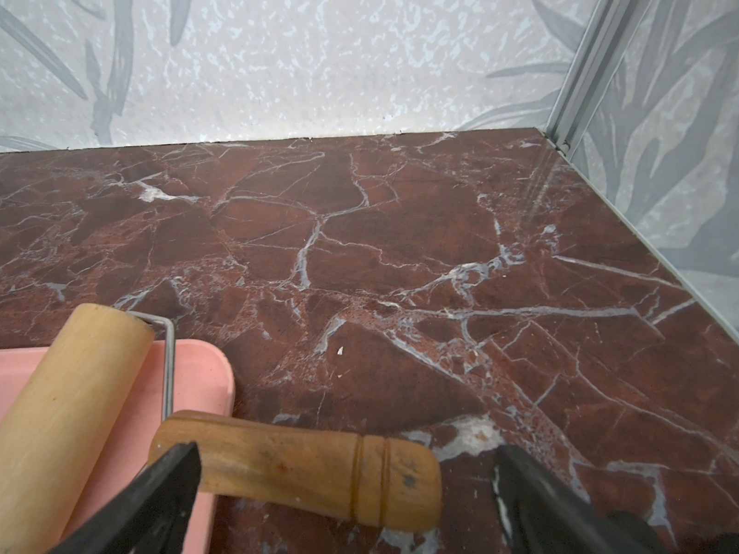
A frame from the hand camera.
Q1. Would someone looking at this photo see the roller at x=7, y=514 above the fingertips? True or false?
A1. false

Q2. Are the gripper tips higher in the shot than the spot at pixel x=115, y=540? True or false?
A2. true

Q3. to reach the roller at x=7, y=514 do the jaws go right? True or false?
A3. false

